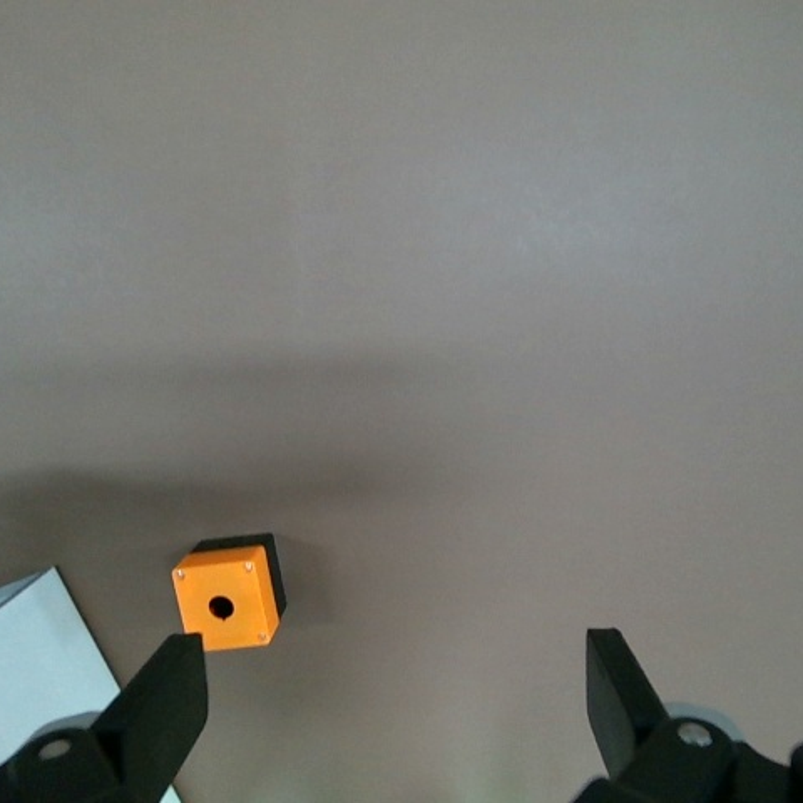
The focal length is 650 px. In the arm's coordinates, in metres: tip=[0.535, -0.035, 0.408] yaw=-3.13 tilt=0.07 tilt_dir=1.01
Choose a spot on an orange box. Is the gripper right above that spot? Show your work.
Orange box: at (228, 581)
Where the gripper would land: (440, 388)
Gap right in the image ≈ -0.180 m
Gap up in the image ≈ -0.154 m
Image right, in the arm's axes = (cos(yaw), sin(yaw)) = (cos(-3.13), sin(-3.13)) = (-1.000, -0.012)
Image up, in the arm's axes = (-sin(yaw), cos(yaw)) = (0.012, -1.000)
Move = gap right × image right + gap up × image up = -0.180 × (-1.000, -0.012) + (-0.154) × (0.012, -1.000) = (0.178, 0.156) m
Target = tip + move = (0.535, -0.035) + (0.178, 0.156) = (0.713, 0.121) m
Distance to move = √(0.178² + 0.156²) = 0.237 m
Lined up (within 0.02 m)? 0.237 ≥ 0.02, so no
